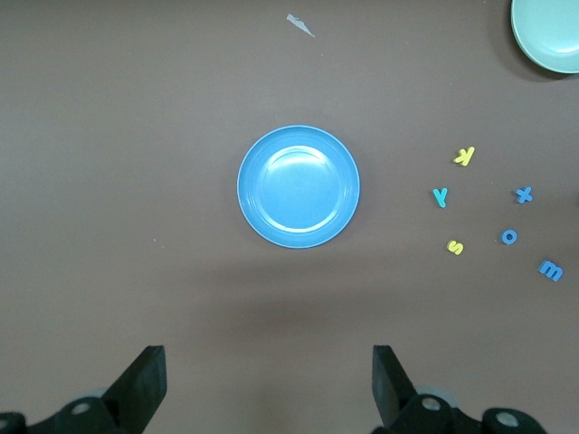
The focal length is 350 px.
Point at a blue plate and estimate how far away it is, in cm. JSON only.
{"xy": [298, 186], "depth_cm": 58.1}
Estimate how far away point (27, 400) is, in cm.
63.6
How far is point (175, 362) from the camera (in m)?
0.626
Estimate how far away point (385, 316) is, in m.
0.613
